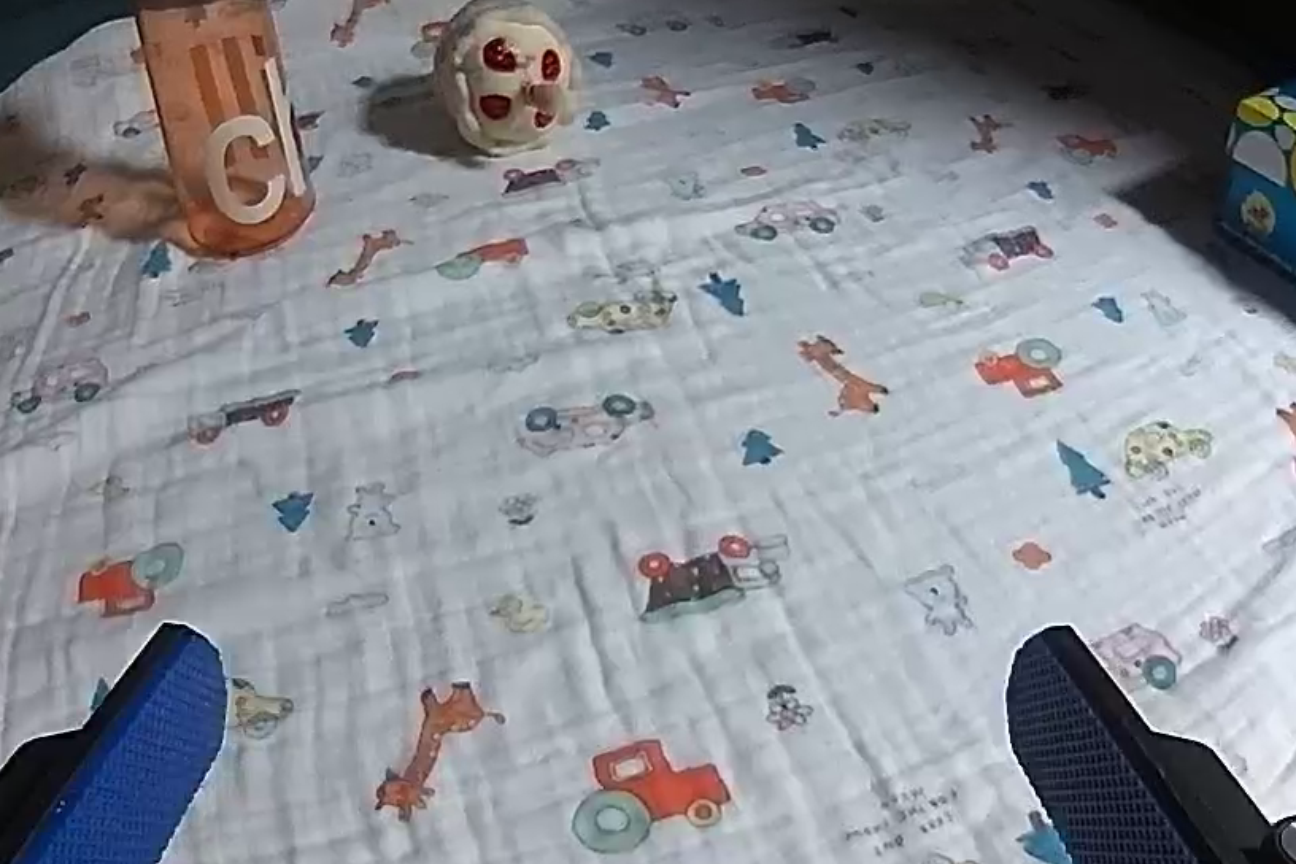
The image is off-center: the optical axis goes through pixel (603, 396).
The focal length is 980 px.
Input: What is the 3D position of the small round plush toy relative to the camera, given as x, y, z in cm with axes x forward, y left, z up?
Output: (51.4, 6.5, 15.8)
